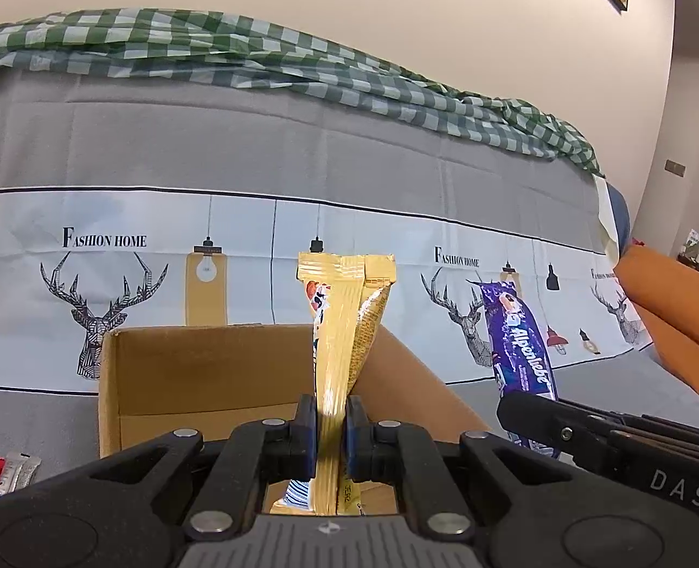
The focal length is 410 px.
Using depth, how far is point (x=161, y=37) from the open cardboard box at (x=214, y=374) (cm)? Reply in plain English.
Taking depth into account, point (x=161, y=37) and the open cardboard box at (x=214, y=374) are 46.1 centimetres apart.
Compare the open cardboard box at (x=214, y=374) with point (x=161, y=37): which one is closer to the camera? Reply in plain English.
The nearer to the camera, of the open cardboard box at (x=214, y=374) and point (x=161, y=37), is the open cardboard box at (x=214, y=374).
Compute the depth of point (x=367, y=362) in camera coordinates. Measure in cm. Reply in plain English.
The photo places point (x=367, y=362) at a depth of 44.3 centimetres.
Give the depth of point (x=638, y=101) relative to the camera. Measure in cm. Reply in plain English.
The range from the camera to point (x=638, y=101) is 127.8 centimetres.
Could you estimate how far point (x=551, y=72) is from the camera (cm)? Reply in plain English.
From the viewpoint of this photo, point (x=551, y=72) is 98.5 centimetres away.
